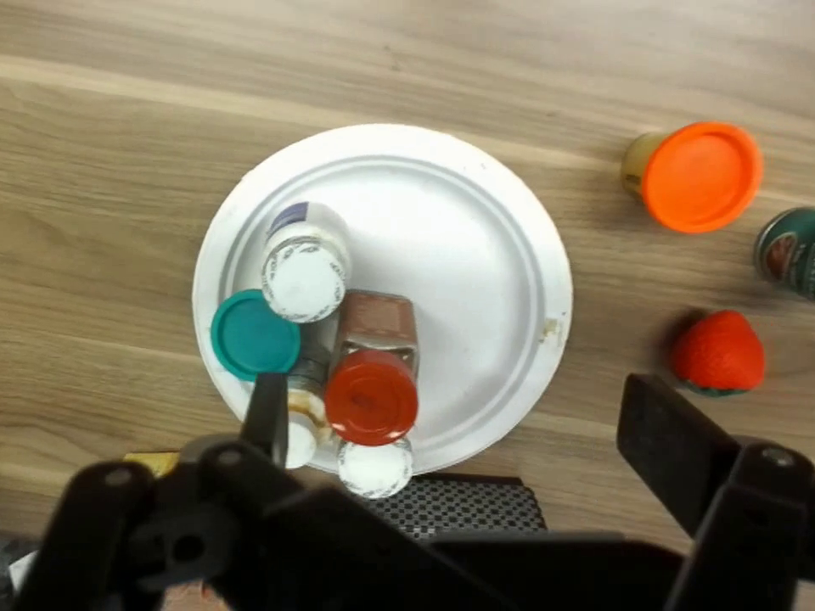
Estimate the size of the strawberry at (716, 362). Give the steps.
Physical size ≈ 4.4 cm
Edges: (716, 311), (716, 391)
Size in pixels = 391 - 311 = 80 px
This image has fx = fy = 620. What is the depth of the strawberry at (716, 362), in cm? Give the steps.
Depth = focal length * physical size / size in pixels = 620 * 4.4 / 80 = 34.1 cm
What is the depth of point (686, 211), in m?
0.30
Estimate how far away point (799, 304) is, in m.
0.36
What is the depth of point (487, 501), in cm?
38.5
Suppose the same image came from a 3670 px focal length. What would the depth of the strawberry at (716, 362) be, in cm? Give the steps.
Depth = focal length * physical size / size in pixels = 3670 * 4.4 / 80 = 201.9 cm
